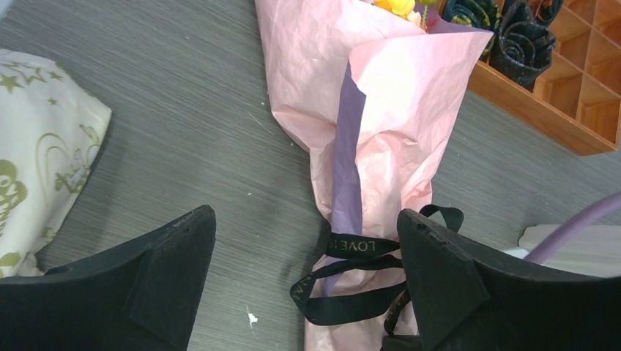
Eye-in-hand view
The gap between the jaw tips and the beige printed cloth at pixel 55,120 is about 212 mm.
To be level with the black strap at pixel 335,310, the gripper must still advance 9 mm.
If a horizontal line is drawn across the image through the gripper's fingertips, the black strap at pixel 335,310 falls below it.
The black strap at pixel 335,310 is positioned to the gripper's right.
